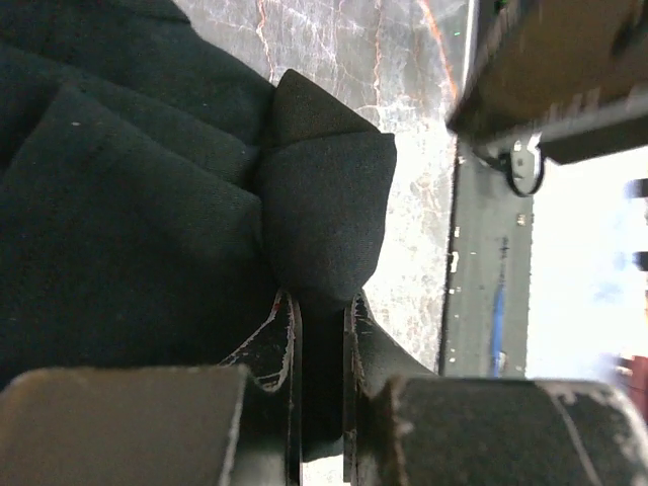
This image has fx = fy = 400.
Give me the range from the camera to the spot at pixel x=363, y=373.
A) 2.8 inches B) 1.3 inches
A) 2.8 inches
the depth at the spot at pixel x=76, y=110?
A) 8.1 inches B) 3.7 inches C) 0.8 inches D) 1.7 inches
B) 3.7 inches
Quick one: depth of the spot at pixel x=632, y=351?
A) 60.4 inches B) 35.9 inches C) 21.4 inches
C) 21.4 inches
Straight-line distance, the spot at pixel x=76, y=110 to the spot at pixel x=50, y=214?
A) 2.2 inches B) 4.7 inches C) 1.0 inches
C) 1.0 inches
